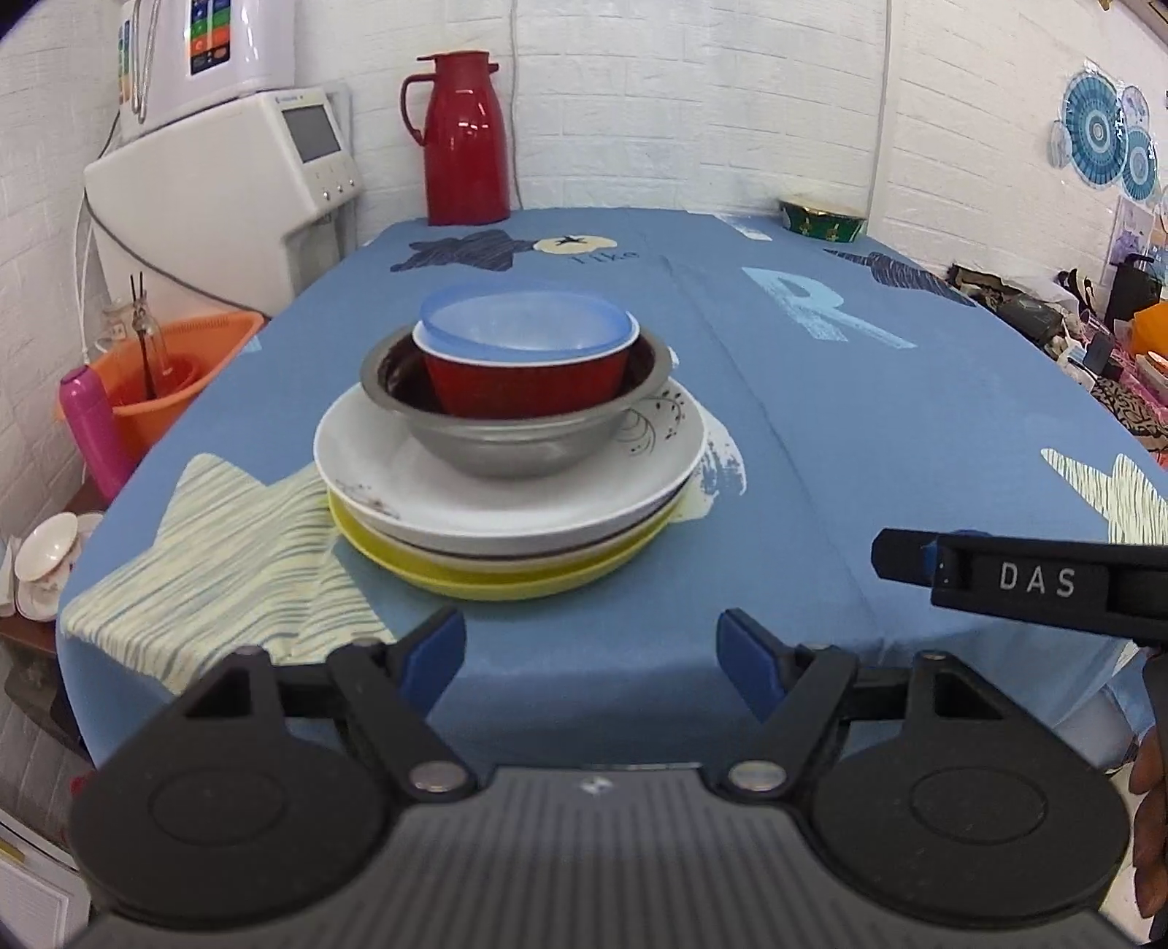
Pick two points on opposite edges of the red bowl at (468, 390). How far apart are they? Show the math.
Actual span ~ 8.4 cm
Edges: (433, 386), (620, 382)
Span in the image = sqrt((620 - 433)**2 + (386 - 382)**2) = 187 px
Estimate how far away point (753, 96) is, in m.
0.747
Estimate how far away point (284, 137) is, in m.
0.539
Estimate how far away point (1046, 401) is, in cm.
38.4
